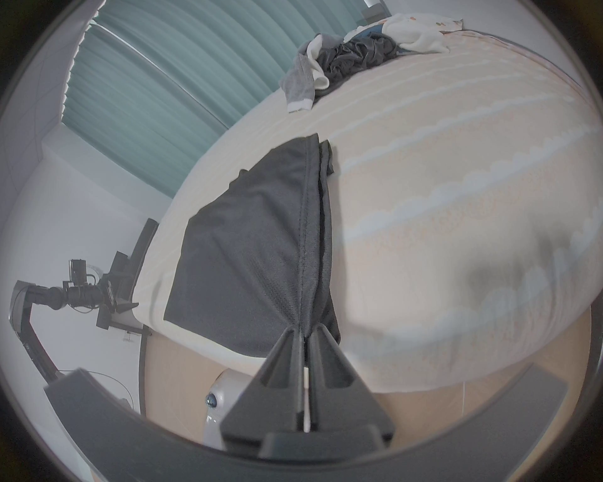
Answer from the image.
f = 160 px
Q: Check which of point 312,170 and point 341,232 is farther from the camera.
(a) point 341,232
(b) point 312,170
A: b
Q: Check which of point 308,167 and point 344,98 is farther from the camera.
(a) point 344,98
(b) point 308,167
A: a
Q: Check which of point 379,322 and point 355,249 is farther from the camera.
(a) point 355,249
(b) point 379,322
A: a
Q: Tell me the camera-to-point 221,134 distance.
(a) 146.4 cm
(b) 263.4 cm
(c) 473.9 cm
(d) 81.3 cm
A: a
